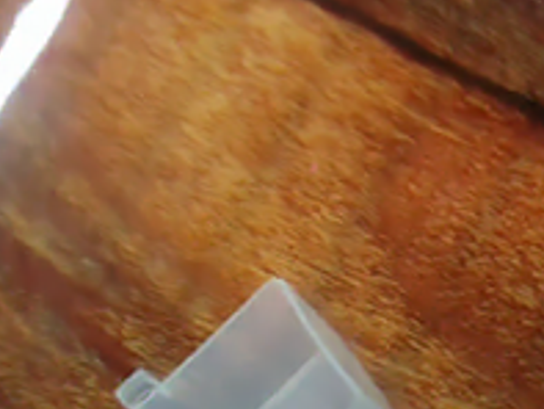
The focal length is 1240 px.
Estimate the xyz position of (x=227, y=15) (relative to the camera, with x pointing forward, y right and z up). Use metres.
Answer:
(0.479, -0.016, 0.071)

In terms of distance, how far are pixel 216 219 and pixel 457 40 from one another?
11.2 cm

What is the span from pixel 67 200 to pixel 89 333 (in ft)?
0.17

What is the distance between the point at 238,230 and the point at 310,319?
0.145ft

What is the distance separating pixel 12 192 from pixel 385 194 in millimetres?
140

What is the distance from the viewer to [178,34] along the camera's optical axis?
482 mm

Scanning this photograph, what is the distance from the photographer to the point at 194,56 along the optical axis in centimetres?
48.0

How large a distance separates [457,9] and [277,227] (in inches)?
4.15

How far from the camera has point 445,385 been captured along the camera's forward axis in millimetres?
449

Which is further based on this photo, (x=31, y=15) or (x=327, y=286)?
(x=31, y=15)

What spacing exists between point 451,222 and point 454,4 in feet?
0.27

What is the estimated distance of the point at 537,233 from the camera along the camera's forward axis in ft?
1.47

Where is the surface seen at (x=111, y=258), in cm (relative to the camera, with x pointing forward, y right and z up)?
(47.8, -5.9, -2.0)

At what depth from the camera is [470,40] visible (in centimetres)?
46.1

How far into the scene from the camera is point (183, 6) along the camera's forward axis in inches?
19.01

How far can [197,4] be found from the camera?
0.48 meters

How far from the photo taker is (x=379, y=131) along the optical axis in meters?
0.46

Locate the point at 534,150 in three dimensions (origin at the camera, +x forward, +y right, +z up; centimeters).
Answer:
(45.2, 9.6, 2.0)

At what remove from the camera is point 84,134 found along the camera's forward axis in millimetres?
485
